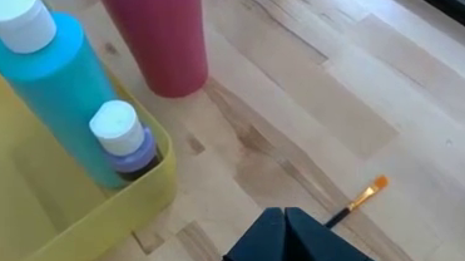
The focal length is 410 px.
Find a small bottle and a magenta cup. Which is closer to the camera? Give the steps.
Small bottle: pixel (124, 137), depth ≈ 23.0 cm
Magenta cup: pixel (152, 4), depth ≈ 27.0 cm
Comparison: 23.0 < 27.0
Closer to the camera: small bottle
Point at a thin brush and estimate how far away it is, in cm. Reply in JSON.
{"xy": [381, 182], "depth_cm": 31.7}
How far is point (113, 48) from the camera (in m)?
0.400
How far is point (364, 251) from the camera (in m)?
0.293
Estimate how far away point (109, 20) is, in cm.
41.9
